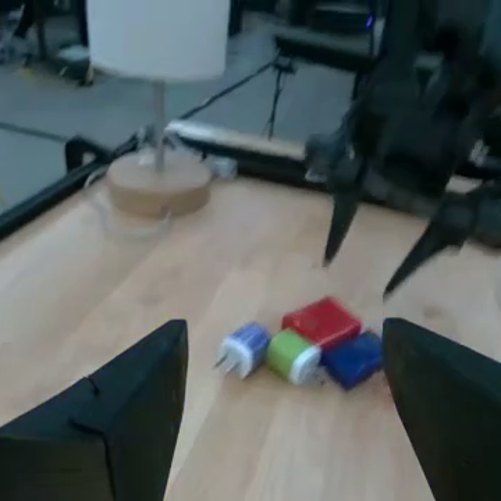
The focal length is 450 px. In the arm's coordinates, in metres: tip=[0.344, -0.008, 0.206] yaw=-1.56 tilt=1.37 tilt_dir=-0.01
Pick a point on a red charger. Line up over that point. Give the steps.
Red charger: pixel (323, 322)
Spot straight below the gripper: below the image
Error right in the image ~ 0.079 m
Error up in the image ~ 0.221 m
Image right, in the arm's axes = (cos(yaw), sin(yaw)) = (cos(-1.56), sin(-1.56)) = (0.011, -1.000)
Image up, in the arm's axes = (-sin(yaw), cos(yaw)) = (1.000, 0.011)
Move = error right * image right + error up * image up = 0.079 * (0.011, -1.000) + 0.221 * (1.000, 0.011) = (0.222, -0.077) m
Target = tip + move = (0.344, -0.008) + (0.222, -0.077) = (0.566, -0.085) m
Length of the move = sqrt(0.222**2 + (-0.077)**2) = 0.235 m
Lined up to begin with (within 0.02 m)? 0.235 >= 0.02, so no
